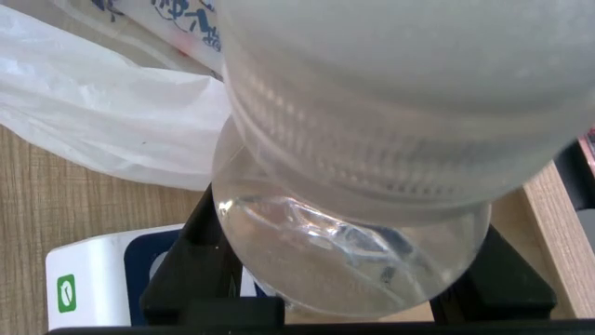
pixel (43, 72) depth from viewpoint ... 4.6in
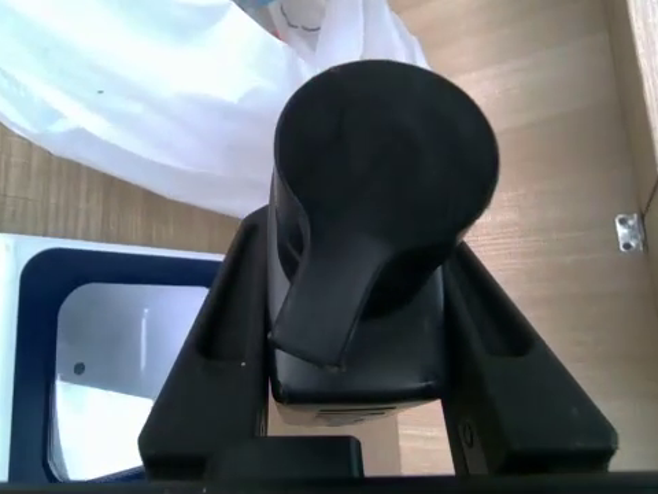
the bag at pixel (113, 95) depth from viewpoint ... 5.0in
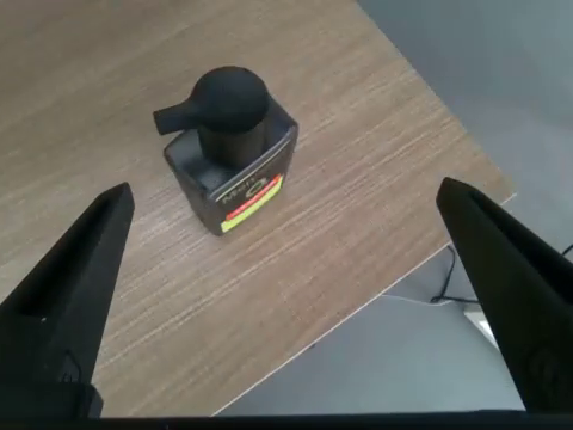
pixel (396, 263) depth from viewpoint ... 11.3in
